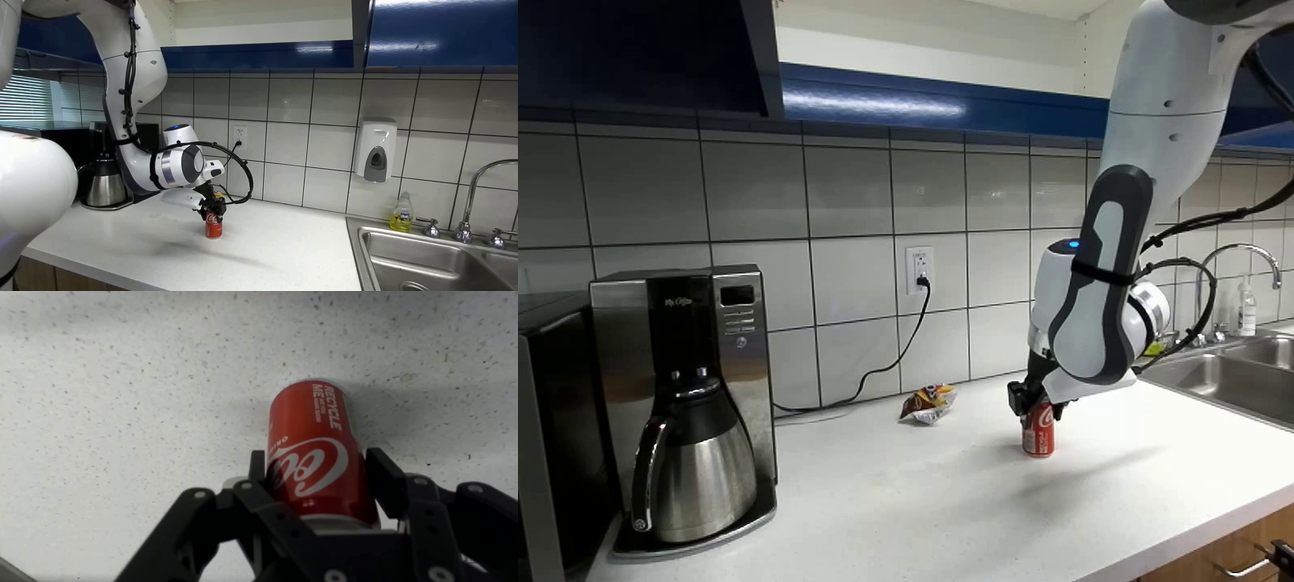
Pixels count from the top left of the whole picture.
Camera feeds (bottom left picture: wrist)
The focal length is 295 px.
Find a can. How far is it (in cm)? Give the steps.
Pixel: (309, 412)
Edge pixels: (271, 473), (360, 449)
Size in pixels = √((360 - 271)² + (473 - 449)²) = 92 px
Real size ≈ 4.9 cm
Depth = focal length · real size / size in pixels = 295 · 4.9 / 92 = 15.7 cm
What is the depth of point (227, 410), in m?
0.223
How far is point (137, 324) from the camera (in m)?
0.182
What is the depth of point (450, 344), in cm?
17.7
